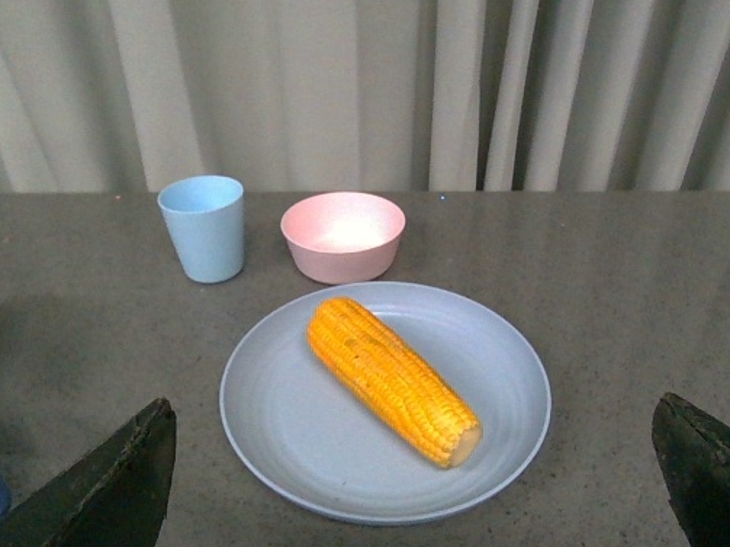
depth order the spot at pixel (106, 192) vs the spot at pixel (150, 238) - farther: spot at pixel (106, 192)
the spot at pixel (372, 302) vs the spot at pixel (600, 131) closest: spot at pixel (372, 302)
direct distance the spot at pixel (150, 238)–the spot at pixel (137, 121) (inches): 6
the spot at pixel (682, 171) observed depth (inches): 28
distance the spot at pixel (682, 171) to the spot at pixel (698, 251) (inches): 6
